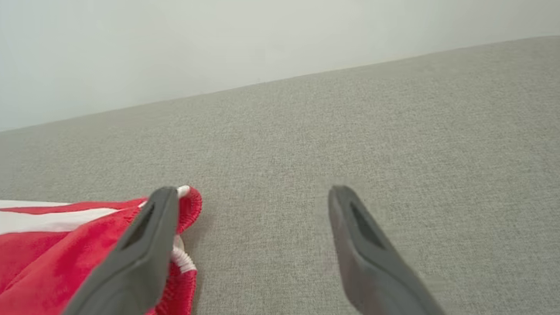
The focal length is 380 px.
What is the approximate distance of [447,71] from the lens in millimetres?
396

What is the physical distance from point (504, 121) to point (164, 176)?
281 millimetres

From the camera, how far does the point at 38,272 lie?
0.673 feet

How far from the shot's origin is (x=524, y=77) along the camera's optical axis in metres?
0.36

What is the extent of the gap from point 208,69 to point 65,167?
1.036ft

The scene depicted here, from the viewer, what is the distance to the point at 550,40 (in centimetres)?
43.7

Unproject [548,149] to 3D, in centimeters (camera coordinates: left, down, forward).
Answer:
(-18.9, -0.5, 27.1)

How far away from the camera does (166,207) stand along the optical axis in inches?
3.75

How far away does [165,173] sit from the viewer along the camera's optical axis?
32.7 cm

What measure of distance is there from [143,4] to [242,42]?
0.16 meters

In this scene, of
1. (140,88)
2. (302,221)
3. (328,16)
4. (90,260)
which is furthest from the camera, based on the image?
(140,88)

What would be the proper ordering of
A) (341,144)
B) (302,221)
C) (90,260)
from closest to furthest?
(90,260) < (302,221) < (341,144)

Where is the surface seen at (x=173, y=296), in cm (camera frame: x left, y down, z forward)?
(6.2, 8.1, 21.9)

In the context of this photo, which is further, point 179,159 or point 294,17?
point 294,17

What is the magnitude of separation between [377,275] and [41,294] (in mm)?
201

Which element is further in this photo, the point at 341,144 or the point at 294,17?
the point at 294,17

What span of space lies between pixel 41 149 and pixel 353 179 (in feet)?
1.18

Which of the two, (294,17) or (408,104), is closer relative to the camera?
(408,104)

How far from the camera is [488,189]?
0.25m

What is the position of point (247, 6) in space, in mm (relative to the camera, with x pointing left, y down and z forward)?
(49, -227, 568)

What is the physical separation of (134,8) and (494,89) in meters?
0.51

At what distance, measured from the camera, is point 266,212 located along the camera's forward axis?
26.9 centimetres

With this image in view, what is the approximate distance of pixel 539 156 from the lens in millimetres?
267
